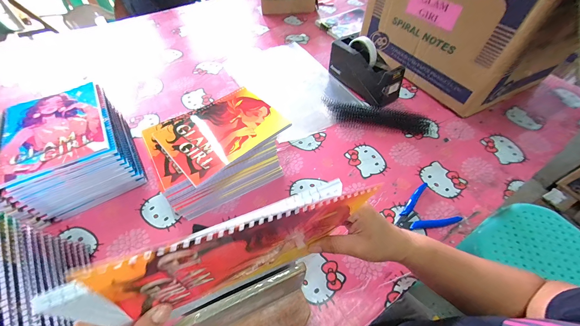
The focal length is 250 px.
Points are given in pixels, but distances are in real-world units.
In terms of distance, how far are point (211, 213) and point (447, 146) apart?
515 mm

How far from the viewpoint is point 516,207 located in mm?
722

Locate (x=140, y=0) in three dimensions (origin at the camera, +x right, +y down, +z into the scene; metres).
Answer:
(-0.832, -0.905, 1.367)

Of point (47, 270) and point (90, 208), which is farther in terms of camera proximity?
point (90, 208)

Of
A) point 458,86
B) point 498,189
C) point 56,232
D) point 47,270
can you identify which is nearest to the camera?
point 47,270

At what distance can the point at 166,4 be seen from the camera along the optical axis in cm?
141.4

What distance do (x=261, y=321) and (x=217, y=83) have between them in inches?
22.94

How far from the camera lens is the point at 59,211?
0.417m

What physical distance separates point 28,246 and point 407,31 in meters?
0.841

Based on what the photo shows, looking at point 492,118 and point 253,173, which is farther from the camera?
point 492,118

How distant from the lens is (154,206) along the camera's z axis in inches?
18.02

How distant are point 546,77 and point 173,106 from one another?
975mm

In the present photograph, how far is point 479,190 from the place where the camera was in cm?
47.7

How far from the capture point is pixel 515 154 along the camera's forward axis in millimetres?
522

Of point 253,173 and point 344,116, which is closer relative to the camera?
point 253,173

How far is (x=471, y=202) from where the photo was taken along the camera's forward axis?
459 millimetres

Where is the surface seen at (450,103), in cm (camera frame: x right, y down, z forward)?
(39.2, -14.5, 59.8)

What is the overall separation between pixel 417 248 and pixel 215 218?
1.057 ft

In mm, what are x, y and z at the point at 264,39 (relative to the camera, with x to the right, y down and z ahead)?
(-90, -436, 866)

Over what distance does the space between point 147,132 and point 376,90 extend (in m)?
0.503

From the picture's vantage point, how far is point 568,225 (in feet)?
2.256

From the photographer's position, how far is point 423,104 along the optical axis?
62.4 cm

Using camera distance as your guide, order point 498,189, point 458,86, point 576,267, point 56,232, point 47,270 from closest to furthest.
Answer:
point 47,270 < point 56,232 < point 498,189 < point 458,86 < point 576,267
